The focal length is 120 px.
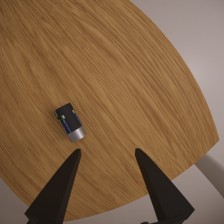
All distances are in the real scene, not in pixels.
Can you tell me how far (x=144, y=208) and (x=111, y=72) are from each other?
4.987 feet

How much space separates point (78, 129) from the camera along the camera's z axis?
0.633 feet

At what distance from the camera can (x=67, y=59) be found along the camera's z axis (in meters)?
0.199

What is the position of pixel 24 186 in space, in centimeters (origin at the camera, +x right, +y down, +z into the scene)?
(-26.5, 23.3, 26.5)

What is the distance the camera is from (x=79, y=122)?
20.0 cm

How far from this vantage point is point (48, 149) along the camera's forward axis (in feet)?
0.765

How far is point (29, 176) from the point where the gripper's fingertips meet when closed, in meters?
0.269

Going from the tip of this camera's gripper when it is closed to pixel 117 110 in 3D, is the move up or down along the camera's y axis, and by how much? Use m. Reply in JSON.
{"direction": "up", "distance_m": 0.059}

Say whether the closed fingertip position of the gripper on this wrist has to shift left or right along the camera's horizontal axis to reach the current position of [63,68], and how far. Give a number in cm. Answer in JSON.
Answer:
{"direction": "left", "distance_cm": 8.2}

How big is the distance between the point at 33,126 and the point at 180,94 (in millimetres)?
302

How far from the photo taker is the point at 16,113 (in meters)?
0.222

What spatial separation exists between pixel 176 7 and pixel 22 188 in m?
1.533

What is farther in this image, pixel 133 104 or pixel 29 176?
pixel 29 176

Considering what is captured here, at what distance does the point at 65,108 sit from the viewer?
0.185 meters

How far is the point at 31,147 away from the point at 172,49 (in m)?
0.359

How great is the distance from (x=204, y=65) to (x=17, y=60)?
1.208 meters

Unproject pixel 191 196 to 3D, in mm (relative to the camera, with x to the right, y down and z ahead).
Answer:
(1001, 1028, 1051)

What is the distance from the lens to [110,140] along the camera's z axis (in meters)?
0.223

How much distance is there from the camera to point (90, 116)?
0.217 meters

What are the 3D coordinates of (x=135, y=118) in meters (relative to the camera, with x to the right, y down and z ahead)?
(0.042, 0.012, 0.215)

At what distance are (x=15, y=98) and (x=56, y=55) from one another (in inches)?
5.41

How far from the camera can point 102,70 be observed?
202 mm

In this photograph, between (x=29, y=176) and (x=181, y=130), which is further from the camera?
(x=29, y=176)

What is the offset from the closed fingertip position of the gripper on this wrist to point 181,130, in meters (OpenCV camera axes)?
(0.142, -0.019, 0.053)
